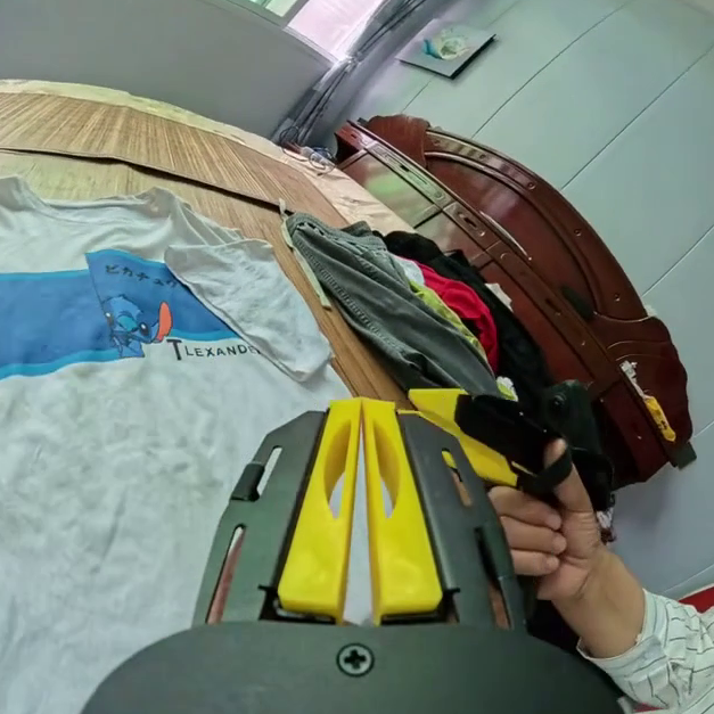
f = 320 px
<question>Quick sanity check: pixel (116,303) more than 200 millimeters out from the camera?</question>
<answer>yes</answer>
<question>Checking: how far is pixel (595,289) from my camera right now? Roughly is fine. Answer in a sentence.</question>
<answer>Seen from the camera, pixel (595,289) lies at a depth of 1520 millimeters.</answer>
<question>How far is pixel (116,303) to pixel (106,282)? Roughly is fine. Answer in a sentence.</question>
<answer>The segment joining pixel (116,303) and pixel (106,282) has a length of 53 millimeters.</answer>
<question>Figure out whether pixel (416,296) or pixel (190,265) is nearer the camera. Answer in a sentence.</question>
<answer>Out of pixel (190,265) and pixel (416,296), closest to the camera is pixel (190,265).</answer>
<question>pixel (292,354) vs pixel (161,349), which is further away
Answer in a sentence.</question>
<answer>Of pixel (292,354) and pixel (161,349), the more distant from the viewpoint is pixel (292,354).</answer>
<question>Estimate the distance between the camera and pixel (106,282). Roughly is fine. Answer in a sentence.</question>
<answer>Relative to the camera, pixel (106,282) sits at a depth of 397 millimeters.</answer>
<question>How far does pixel (595,289) sit from pixel (161,349)? Roughly is fine. Answer in a sentence.</question>
<answer>A string stretched from pixel (161,349) to pixel (595,289) would measure 1989 millimeters.</answer>
<question>Distance of pixel (292,354) relative to pixel (416,296)? Roughly is fine. Answer in a sentence.</question>
<answer>Measured point to point, pixel (416,296) and pixel (292,354) are 369 millimeters apart.</answer>
